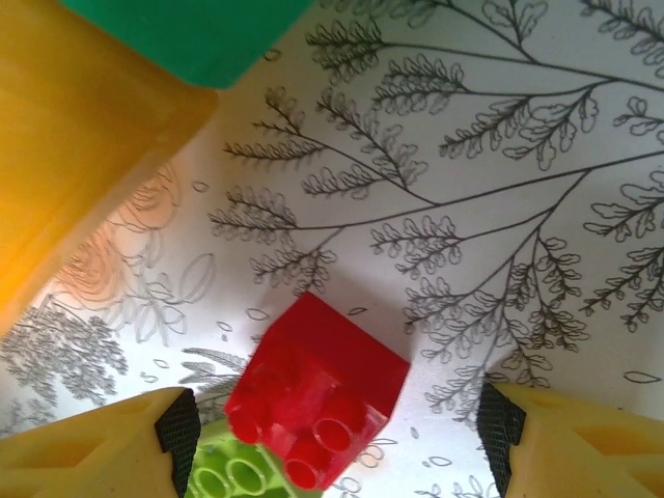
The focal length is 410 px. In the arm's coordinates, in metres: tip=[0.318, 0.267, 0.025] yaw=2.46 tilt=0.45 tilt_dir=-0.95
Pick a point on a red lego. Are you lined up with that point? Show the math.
Red lego: at (316, 400)
Spot straight below the gripper: (340, 403)
Gap right in the image ~ -0.003 m
Gap up in the image ~ 0.002 m
Image right, in the arm's axes = (cos(yaw), sin(yaw)) = (cos(2.46), sin(2.46)) = (-0.777, 0.630)
Image up, in the arm's axes = (-sin(yaw), cos(yaw)) = (-0.630, -0.777)
Move = gap right * image right + gap up * image up = -0.003 * (-0.777, 0.630) + 0.002 * (-0.630, -0.777) = (0.001, -0.003) m
New position = tip + move = (0.318, 0.267) + (0.001, -0.003) = (0.319, 0.264) m
Length of the move = sqrt(0.001**2 + (-0.003)**2) = 0.003 m
Lined up (within 0.02 m)? 0.003 < 0.02, so yes
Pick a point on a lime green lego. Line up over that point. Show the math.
Lime green lego: at (233, 473)
Spot straight below the gripper: (340, 403)
Gap right in the image ~ -0.034 m
Gap up in the image ~ -0.036 m
Image right, in the arm's axes = (cos(yaw), sin(yaw)) = (cos(2.46), sin(2.46)) = (-0.777, 0.630)
Image up, in the arm's axes = (-sin(yaw), cos(yaw)) = (-0.630, -0.777)
Move = gap right * image right + gap up * image up = -0.034 * (-0.777, 0.630) + (-0.036) * (-0.630, -0.777) = (0.049, 0.007) m
New position = tip + move = (0.318, 0.267) + (0.049, 0.007) = (0.367, 0.274) m
Length of the move = sqrt(0.049**2 + 0.007**2) = 0.049 m
Lined up before the move (within 0.02 m)? 0.049 >= 0.02, so no
